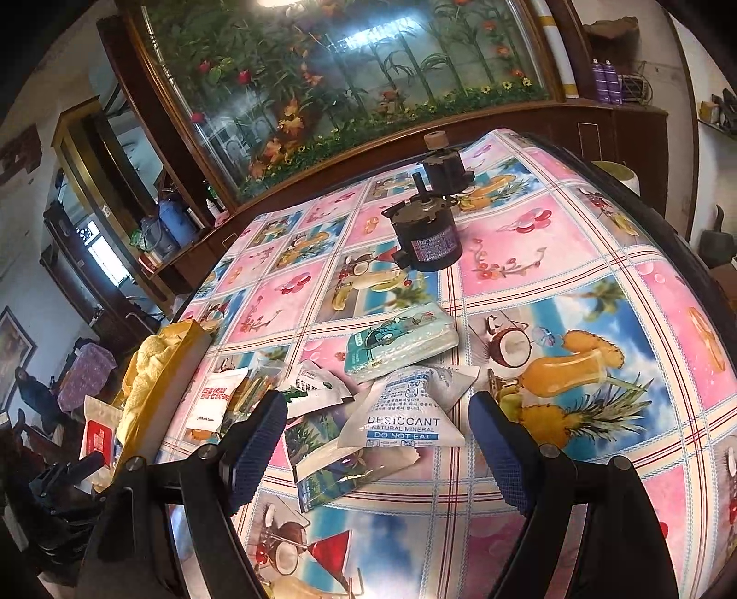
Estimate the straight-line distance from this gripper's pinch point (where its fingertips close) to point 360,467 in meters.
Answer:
0.06

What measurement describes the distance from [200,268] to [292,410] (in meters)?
1.80

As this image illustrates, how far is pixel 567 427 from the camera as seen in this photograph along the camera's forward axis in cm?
12.6

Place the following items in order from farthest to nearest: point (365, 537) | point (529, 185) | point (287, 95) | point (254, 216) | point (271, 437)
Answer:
point (254, 216) > point (287, 95) > point (529, 185) > point (365, 537) > point (271, 437)

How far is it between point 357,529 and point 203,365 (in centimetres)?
31.1

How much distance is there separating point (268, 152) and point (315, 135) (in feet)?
0.87

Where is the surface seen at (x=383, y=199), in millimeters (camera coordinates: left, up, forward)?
(-13, 208, 470)

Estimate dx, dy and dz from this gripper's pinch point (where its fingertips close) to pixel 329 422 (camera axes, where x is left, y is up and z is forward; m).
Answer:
(0.033, -0.036, 0.055)

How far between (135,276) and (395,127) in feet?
7.73

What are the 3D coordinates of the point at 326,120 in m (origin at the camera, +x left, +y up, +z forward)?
(0.240, 0.962, 1.129)

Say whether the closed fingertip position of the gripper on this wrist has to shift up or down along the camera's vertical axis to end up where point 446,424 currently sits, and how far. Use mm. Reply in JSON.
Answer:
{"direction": "down", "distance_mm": 19}

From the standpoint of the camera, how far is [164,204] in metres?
1.37

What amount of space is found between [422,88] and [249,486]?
57.00 inches

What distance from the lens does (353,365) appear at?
18.3 cm

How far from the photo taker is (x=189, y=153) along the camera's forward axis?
1291mm

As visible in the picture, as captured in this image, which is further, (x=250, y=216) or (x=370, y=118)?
(x=250, y=216)

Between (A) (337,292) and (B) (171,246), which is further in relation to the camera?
(B) (171,246)

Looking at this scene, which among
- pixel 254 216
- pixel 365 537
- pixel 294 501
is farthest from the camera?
pixel 254 216

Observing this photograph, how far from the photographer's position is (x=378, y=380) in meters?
0.18

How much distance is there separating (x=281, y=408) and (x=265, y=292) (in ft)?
1.08

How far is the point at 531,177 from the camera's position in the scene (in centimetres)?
29.9

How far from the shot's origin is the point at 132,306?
9.188ft

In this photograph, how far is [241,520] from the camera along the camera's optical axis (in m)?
0.16

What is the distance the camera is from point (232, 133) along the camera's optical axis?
3.803ft

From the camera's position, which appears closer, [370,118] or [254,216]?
[370,118]

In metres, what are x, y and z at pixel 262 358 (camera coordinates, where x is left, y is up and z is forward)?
(0.122, -0.044, 0.287)

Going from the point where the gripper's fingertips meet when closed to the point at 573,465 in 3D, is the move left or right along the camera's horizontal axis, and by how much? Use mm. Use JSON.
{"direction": "right", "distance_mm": 56}
